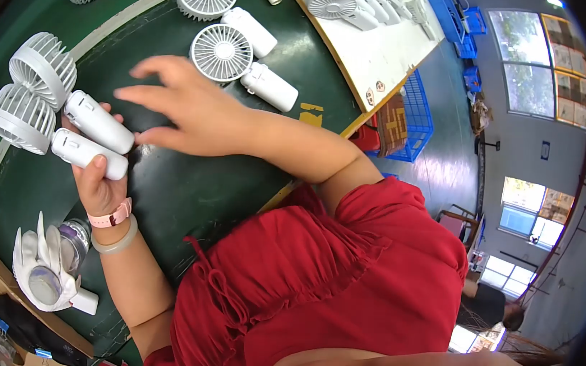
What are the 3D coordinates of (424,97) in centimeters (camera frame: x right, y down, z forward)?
(87.3, -56.2, 118.8)

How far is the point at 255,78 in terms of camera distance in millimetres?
291

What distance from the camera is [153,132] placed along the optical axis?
179 mm

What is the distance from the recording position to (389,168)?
1542mm

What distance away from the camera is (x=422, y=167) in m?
1.955

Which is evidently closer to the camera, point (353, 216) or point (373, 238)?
point (373, 238)

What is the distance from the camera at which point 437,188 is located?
222.2cm

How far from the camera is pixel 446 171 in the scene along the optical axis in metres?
2.279

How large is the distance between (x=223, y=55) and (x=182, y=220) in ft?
0.819

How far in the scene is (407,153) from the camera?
1196 mm

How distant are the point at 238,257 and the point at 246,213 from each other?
153mm

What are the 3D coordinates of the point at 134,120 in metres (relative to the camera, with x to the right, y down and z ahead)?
(-0.219, -0.090, 0.241)

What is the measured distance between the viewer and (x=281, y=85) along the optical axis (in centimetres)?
31.7

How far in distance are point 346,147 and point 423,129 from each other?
138.0cm

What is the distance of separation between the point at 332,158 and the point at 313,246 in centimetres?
13.8

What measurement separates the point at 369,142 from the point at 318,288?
0.827 metres

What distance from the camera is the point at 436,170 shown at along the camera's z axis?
2.143m

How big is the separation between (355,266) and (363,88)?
14.50 inches

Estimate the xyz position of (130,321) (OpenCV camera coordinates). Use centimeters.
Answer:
(-23.6, 20.6, 21.2)
